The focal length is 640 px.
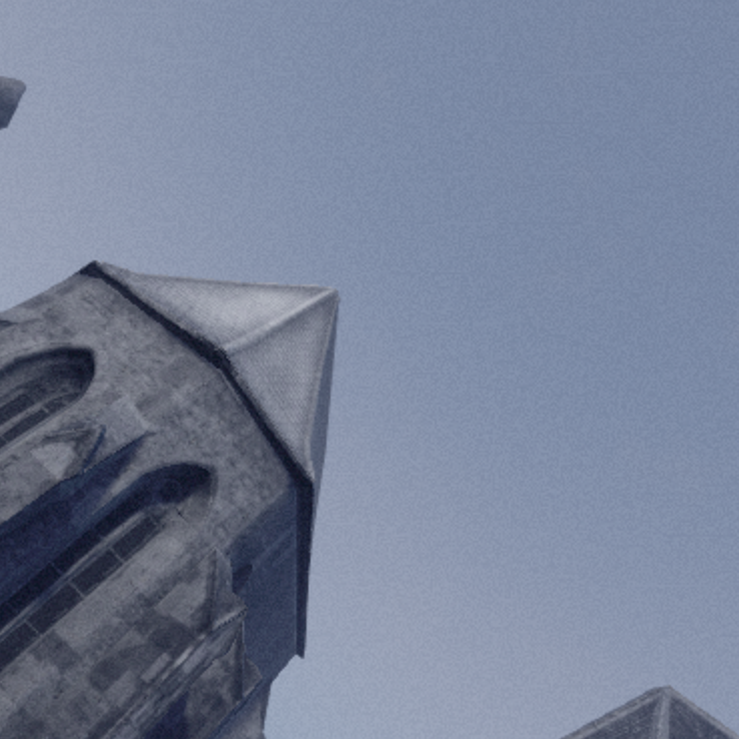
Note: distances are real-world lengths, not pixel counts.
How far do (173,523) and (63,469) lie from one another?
2.65 meters

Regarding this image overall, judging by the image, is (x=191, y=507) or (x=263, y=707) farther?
(x=263, y=707)

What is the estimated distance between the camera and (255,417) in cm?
1126

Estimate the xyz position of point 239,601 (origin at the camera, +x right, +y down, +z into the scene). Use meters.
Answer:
(-1.83, 3.48, 10.24)

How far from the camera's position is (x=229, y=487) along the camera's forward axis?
11.0 metres

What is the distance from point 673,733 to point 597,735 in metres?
1.83

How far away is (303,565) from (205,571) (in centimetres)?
433

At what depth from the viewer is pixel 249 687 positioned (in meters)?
12.4

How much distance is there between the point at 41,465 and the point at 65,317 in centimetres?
332

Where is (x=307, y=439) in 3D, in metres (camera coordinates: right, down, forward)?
(-1.05, 1.32, 12.61)

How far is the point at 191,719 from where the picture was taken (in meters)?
11.9

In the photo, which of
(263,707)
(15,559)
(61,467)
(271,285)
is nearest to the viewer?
(61,467)

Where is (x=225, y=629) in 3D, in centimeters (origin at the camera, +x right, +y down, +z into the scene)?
(-197, 376, 991)

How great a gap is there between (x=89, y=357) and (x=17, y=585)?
10.9ft

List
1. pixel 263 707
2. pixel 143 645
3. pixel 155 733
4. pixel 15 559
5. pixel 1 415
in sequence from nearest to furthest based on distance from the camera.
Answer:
1. pixel 15 559
2. pixel 143 645
3. pixel 1 415
4. pixel 155 733
5. pixel 263 707

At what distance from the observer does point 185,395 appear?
34.6 feet

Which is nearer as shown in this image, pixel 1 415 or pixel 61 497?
pixel 61 497

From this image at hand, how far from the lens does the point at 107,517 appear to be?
10.3 m

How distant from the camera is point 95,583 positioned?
10.3 m

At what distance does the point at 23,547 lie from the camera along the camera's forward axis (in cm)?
927

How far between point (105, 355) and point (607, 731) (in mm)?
13457

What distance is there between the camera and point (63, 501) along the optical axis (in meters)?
9.55

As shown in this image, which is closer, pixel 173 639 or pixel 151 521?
pixel 173 639
